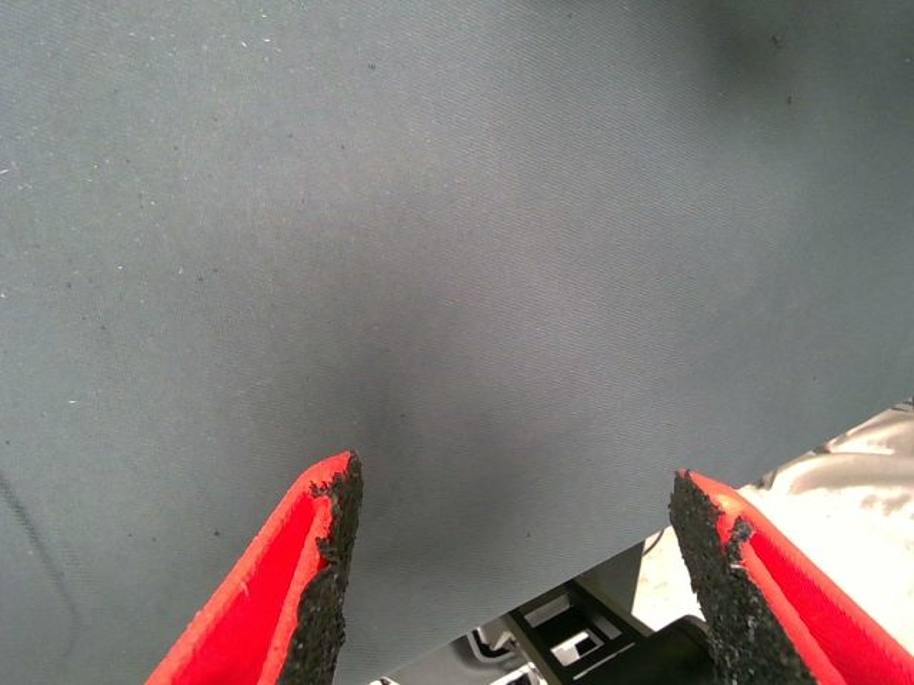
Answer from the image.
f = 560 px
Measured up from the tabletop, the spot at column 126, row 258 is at 0cm.
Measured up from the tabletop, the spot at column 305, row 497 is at 10cm.
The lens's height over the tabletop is 18cm.
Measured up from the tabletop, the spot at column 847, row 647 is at 14cm.
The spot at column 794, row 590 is 13cm above the tabletop.
